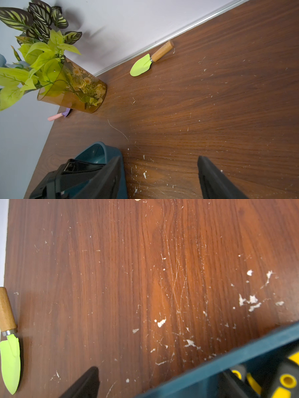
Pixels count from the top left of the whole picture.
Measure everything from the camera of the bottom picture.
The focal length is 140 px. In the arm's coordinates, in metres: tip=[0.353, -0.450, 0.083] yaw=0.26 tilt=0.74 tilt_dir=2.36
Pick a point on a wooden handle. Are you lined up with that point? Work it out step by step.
Wooden handle: pixel (3, 310)
Spot straight below the gripper: (180, 349)
Offset right in the picture ≈ -0.323 m
Offset up in the picture ≈ 0.041 m
Picture right, in the arm's axes = (cos(yaw), sin(yaw)) = (cos(0.26), sin(0.26)) = (0.966, 0.257)
Picture up, in the arm's axes = (-sin(yaw), cos(yaw)) = (-0.257, 0.966)
Move = offset right · picture right + offset up · picture up = -0.323 · (0.966, 0.257) + 0.041 · (-0.257, 0.966) = (-0.323, -0.043) m
Target = tip + move = (0.353, -0.450) + (-0.323, -0.043) = (0.030, -0.493) m
Distance to move = √((-0.323)² + (-0.043)²) = 0.326 m
Lined up (within 0.02 m)? 0.326 ≥ 0.02, so no
